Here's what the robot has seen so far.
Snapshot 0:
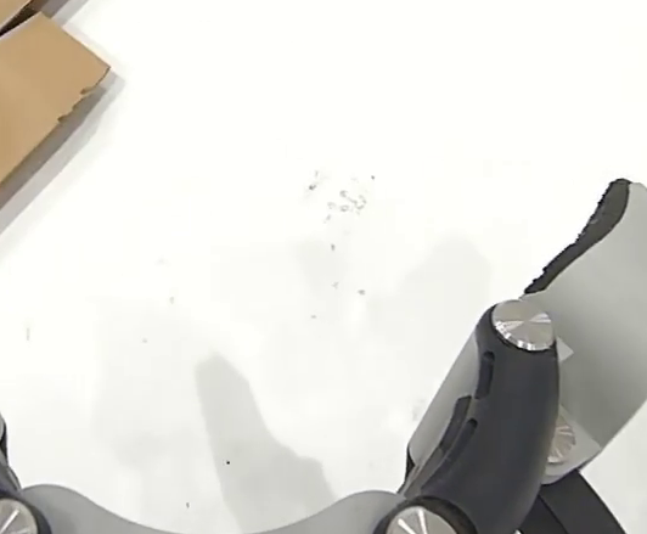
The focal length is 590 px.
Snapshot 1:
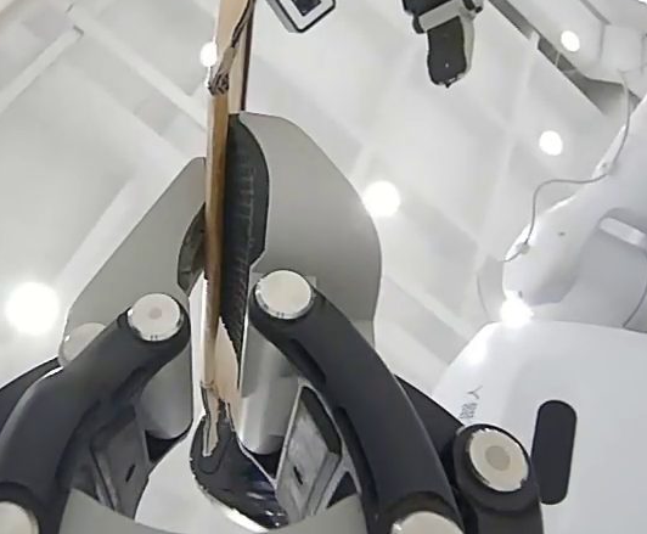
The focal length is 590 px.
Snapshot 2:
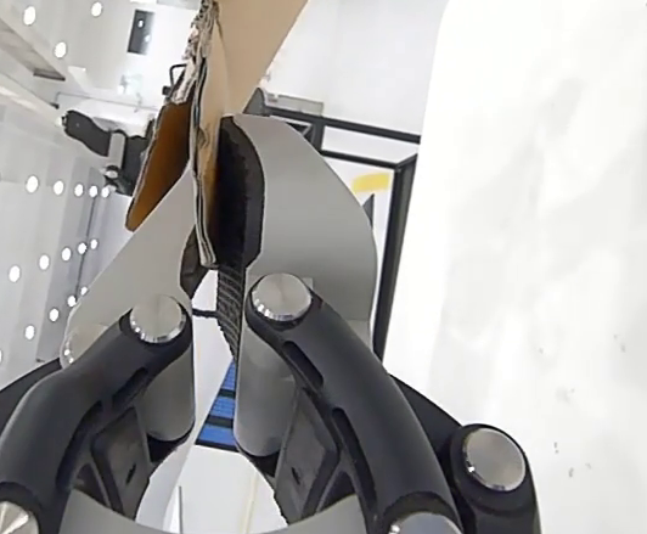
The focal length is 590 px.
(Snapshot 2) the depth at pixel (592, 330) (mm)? roughly 413 millimeters
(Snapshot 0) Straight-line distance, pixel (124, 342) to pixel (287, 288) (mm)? roughly 64 millimeters
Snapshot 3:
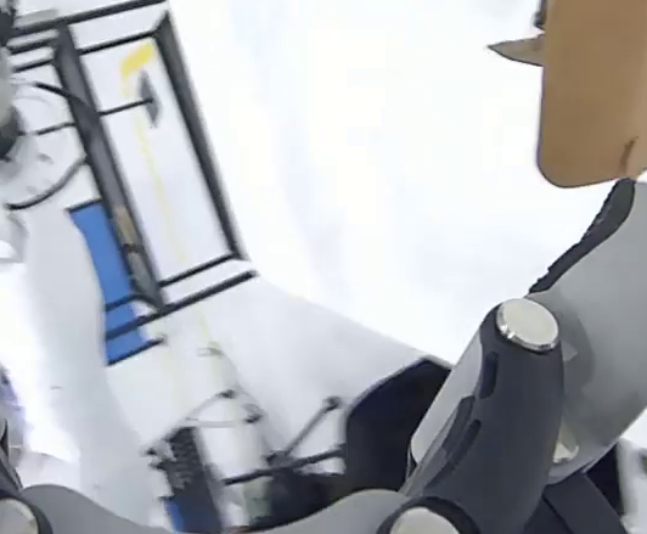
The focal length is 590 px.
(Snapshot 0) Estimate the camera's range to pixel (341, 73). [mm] roughly 232 millimeters
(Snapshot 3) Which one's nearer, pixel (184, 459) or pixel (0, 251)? pixel (0, 251)
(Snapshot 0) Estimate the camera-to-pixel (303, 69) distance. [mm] roughly 237 millimeters
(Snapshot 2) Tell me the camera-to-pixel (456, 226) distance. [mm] roughly 646 millimeters
